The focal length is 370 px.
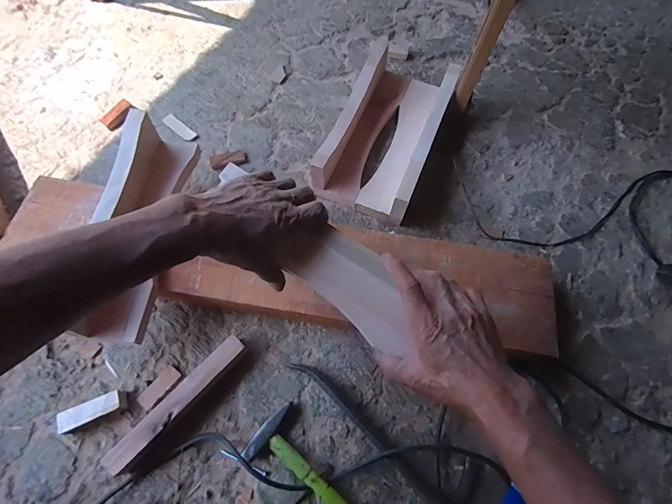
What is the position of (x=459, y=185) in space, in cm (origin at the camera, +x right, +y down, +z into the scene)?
(23.2, -12.4, 69.8)

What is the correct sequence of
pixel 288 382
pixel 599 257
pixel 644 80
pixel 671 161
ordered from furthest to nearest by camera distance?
pixel 644 80, pixel 671 161, pixel 599 257, pixel 288 382

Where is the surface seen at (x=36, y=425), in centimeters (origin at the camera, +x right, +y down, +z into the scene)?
(-42.2, 24.4, 52.5)

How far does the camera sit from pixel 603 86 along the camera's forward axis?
811mm

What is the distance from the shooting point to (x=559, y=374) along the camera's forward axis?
560mm

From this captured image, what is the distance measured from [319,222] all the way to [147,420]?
14.03 inches

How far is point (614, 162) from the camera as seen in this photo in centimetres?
73.3

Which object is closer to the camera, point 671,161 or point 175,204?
point 175,204

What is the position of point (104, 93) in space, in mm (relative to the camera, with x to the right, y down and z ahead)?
(-475, -326, 764)

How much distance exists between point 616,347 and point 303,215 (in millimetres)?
548

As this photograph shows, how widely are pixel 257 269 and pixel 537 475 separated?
0.302 m

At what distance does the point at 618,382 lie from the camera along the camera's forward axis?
56.2 cm

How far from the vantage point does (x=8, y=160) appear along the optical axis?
2.273ft

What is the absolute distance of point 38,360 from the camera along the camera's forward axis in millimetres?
558

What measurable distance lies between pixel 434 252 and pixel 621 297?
340mm

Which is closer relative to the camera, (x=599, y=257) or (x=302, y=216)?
(x=302, y=216)

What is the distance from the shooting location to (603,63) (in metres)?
0.842

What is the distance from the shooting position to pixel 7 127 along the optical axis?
2.366 feet

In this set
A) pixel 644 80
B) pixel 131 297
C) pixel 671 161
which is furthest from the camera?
pixel 644 80

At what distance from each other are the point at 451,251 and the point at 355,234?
15.1 cm

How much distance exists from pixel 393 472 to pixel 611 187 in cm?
64.9

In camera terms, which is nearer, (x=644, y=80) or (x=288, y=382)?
(x=288, y=382)

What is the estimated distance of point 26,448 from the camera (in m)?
0.511
